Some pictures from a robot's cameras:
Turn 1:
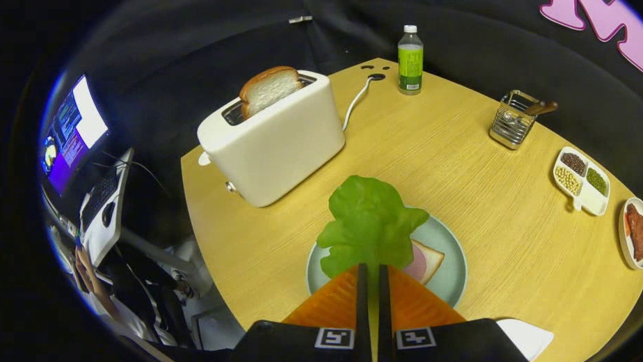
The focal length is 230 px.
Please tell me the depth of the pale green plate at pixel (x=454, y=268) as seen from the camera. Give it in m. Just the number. 0.226
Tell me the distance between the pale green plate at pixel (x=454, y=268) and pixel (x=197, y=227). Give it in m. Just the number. 0.443
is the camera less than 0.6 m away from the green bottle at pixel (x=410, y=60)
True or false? True.
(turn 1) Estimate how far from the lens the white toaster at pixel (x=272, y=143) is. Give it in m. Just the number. 0.305
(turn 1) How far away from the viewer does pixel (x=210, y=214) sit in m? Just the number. 0.409
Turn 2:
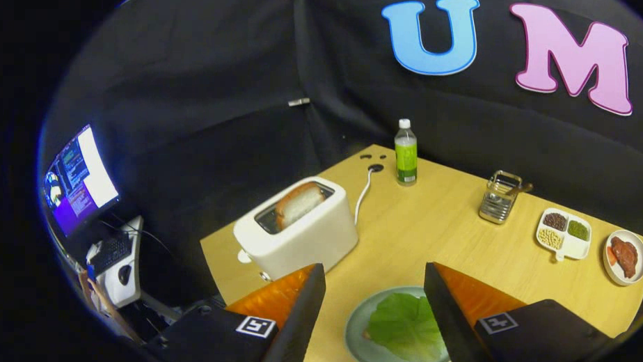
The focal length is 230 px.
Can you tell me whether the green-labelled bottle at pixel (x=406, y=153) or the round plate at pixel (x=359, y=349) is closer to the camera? round plate
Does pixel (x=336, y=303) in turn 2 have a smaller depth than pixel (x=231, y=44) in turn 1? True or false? True.
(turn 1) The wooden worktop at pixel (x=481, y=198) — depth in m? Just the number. 0.291
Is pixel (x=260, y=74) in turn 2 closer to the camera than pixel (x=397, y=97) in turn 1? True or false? False.
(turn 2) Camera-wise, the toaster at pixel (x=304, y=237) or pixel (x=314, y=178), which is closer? toaster at pixel (x=304, y=237)
